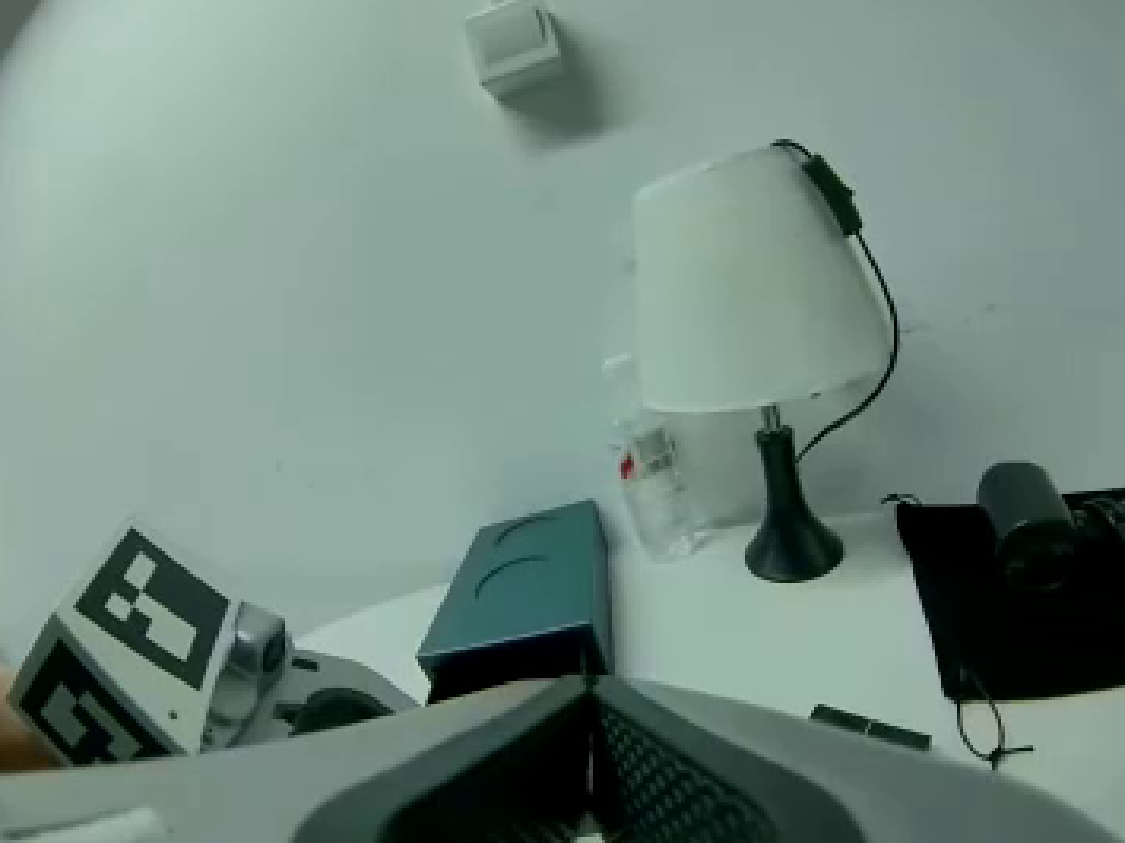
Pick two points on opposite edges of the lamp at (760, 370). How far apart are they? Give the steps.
Physical size ≈ 18.7 cm
Edges: (649, 404), (891, 330)
Size in the image = sqrt((891 - 649)^2 + (404 - 330)^2) = 253 px
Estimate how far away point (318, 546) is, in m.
0.65
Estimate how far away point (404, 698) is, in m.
0.23
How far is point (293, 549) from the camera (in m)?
0.66
